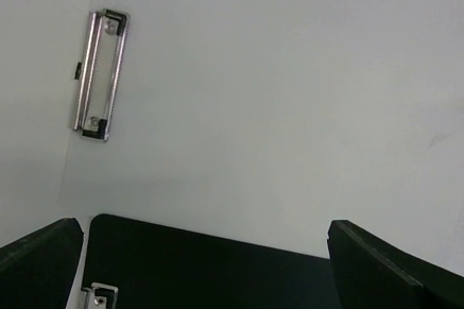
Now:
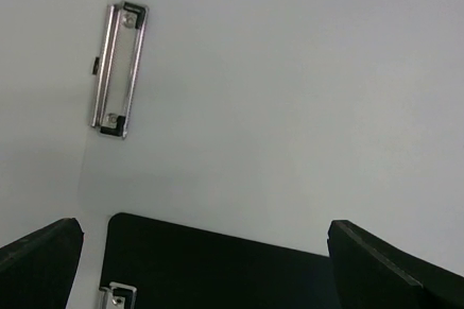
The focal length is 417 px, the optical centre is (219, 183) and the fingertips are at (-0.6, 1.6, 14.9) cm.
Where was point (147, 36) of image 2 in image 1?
[128, 42]
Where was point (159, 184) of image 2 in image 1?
[140, 185]
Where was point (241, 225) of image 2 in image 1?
[220, 225]
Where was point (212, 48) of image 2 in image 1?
[191, 54]
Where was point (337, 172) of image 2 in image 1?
[311, 174]
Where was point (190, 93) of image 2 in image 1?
[170, 98]
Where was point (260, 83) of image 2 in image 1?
[237, 88]
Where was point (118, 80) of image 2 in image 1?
[100, 85]
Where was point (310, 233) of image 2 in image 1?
[286, 231]
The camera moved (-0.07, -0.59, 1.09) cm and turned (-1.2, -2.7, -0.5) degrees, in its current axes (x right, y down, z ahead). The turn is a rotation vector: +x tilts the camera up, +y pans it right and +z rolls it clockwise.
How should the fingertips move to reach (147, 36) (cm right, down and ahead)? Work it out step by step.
Same point in image 1: (128, 42)
Lens distortion: small
Without the rotation = (128, 42) rotated by (1.2, 2.7, 0.5) degrees = (149, 33)
Disparity in y = 33 − 36 = -3 px, too small to triangulate
Estimated depth ≈ 29.8 cm
Right of the camera = (x − centre x) × depth / focal length = (147 − 219) × 29.8 / 417 = -5.1 cm
Down from the camera = (y − centre y) × depth / focal length = (36 − 183) × 29.8 / 417 = -10.5 cm
From the fingertips = (right, down, depth) − fingertips = (-5.1, -10.5, 29.8) − (-0.6, 1.6, 14.9) = (-4.5, -12.1, 14.9) cm
Between the fingers? no
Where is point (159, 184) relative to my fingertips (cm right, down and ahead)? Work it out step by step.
Same point in image 1: (140, 185)
Lens distortion: small
Without the rotation = (140, 185) rotated by (1.2, 2.7, 0.5) degrees = (160, 176)
Disparity in y = 176 − 184 = -8 px, too small to triangulate
Estimated depth ≈ 31.2 cm
Right of the camera = (x − centre x) × depth / focal length = (159 − 219) × 31.2 / 417 = -4.5 cm
Down from the camera = (y − centre y) × depth / focal length = (184 − 183) × 31.2 / 417 = 0.1 cm
From the fingertips = (right, down, depth) − fingertips = (-4.5, 0.1, 31.2) − (-0.6, 1.6, 14.9) = (-3.9, -1.5, 16.3) cm
Between the fingers? no
